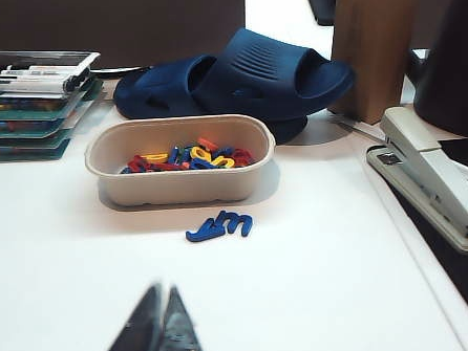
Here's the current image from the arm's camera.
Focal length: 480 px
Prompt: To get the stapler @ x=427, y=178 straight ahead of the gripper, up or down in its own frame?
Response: Down

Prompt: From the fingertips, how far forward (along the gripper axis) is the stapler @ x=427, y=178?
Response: ~284 mm

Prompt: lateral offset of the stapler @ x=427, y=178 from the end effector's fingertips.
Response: Right: 204 mm

